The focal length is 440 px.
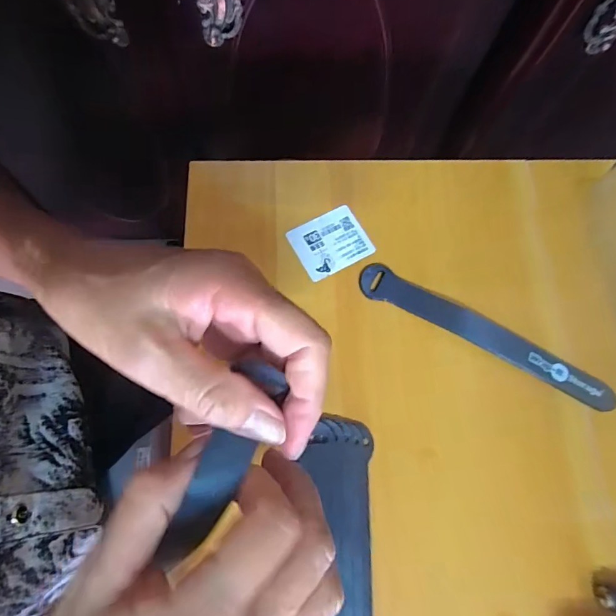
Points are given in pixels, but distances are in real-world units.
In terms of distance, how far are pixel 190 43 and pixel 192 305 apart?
0.401 m

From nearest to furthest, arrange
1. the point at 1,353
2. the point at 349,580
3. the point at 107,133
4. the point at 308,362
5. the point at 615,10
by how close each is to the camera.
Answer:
the point at 308,362 < the point at 1,353 < the point at 349,580 < the point at 615,10 < the point at 107,133

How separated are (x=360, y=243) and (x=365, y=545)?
0.722 ft

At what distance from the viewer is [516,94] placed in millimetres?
469

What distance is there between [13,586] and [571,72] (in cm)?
60.8

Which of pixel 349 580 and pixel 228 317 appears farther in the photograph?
pixel 349 580

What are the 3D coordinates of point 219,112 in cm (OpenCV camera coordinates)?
(-11.1, -24.3, 52.7)

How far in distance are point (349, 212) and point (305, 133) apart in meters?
0.238

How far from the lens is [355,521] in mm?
303

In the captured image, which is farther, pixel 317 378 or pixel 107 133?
pixel 107 133

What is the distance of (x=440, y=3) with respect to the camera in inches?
16.68

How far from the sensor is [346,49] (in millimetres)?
446

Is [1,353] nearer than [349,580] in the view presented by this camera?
Yes

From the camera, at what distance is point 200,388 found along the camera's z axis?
0.156m

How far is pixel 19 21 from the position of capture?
0.405 metres

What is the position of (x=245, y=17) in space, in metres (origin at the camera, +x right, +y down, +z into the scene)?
(-0.063, -0.287, 0.414)

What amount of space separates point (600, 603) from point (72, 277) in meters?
0.361

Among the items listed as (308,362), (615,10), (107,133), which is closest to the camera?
(308,362)

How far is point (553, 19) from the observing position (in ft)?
1.307

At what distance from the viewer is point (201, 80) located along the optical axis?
19.09 inches

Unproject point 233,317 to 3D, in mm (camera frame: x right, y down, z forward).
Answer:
(-28, 3, 163)

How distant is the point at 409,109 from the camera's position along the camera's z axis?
20.61 inches

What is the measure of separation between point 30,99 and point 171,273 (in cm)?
48.8
